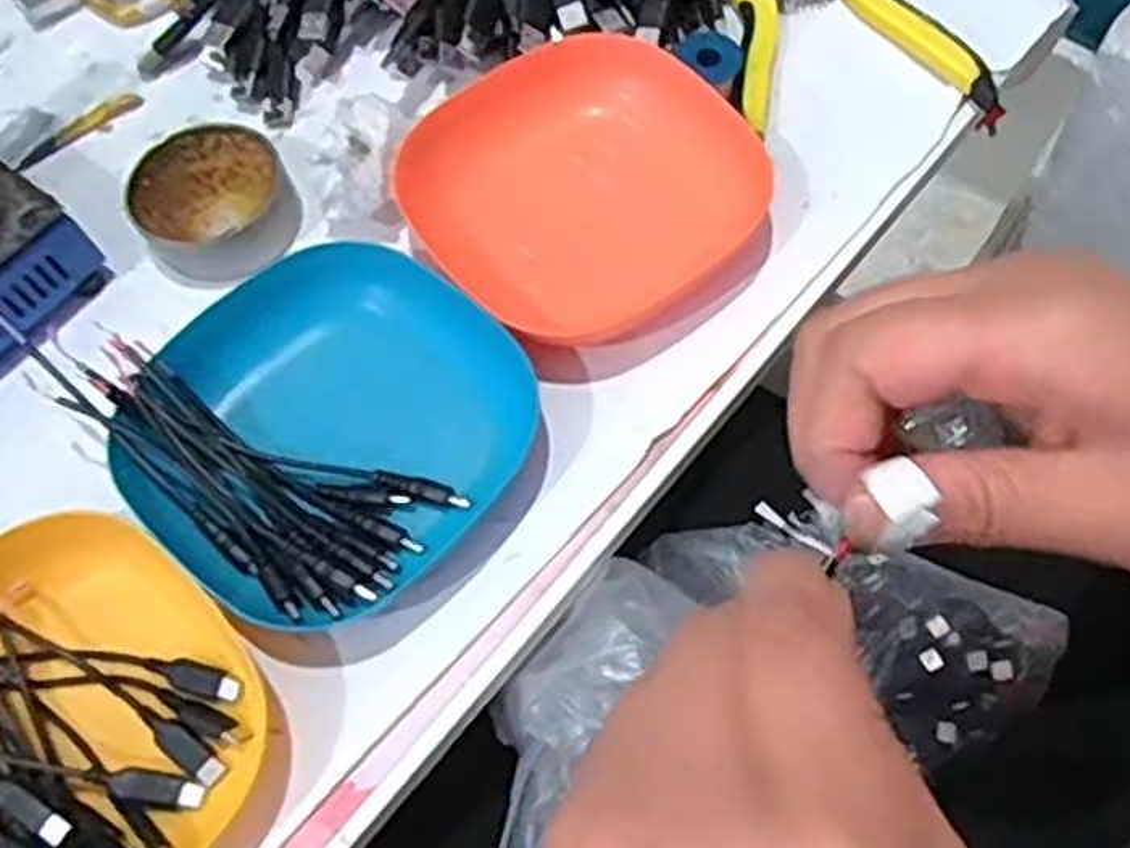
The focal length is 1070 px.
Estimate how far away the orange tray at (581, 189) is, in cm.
45.2
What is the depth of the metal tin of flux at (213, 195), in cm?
46.5
